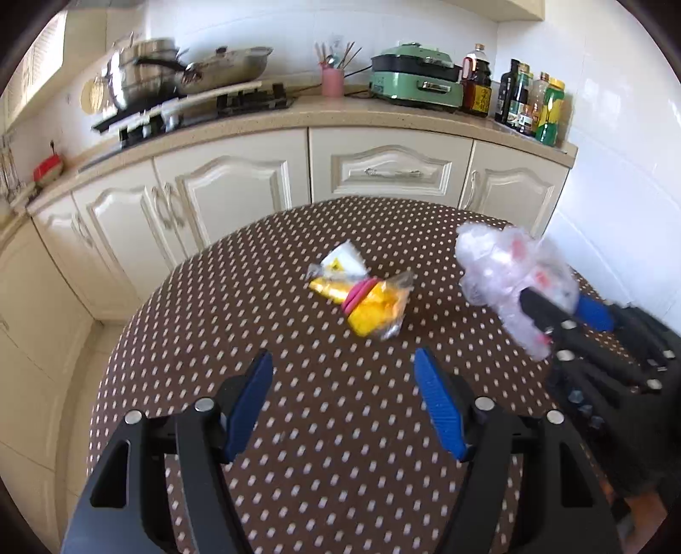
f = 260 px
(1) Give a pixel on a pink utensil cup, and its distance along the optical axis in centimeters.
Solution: (332,81), 71.7 cm
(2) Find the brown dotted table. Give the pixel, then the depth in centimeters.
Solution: (298,425), 13.7 cm
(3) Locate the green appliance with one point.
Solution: (417,81)
